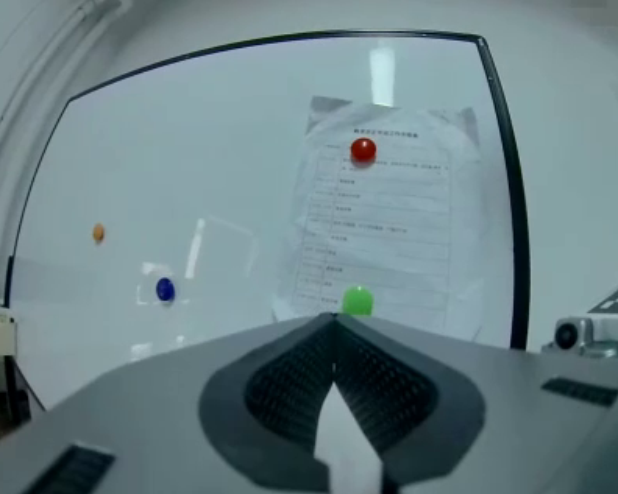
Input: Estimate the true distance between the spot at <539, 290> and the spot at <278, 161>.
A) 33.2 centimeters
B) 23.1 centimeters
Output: A) 33.2 centimeters
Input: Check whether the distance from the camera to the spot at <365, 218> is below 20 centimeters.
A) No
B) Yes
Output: A) No
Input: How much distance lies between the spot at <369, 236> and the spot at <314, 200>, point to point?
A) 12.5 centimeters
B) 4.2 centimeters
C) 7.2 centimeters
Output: C) 7.2 centimeters
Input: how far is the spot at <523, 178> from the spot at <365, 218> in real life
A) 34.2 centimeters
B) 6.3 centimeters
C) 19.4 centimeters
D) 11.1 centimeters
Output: C) 19.4 centimeters
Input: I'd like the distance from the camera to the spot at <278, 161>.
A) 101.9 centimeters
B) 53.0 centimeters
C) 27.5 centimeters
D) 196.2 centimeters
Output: C) 27.5 centimeters
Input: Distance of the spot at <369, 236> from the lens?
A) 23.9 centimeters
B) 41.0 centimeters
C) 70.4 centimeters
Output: A) 23.9 centimeters
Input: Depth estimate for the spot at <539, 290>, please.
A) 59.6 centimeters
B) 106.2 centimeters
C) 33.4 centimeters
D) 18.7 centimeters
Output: D) 18.7 centimeters
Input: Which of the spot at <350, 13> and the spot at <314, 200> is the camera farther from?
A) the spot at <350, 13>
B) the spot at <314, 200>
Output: A) the spot at <350, 13>
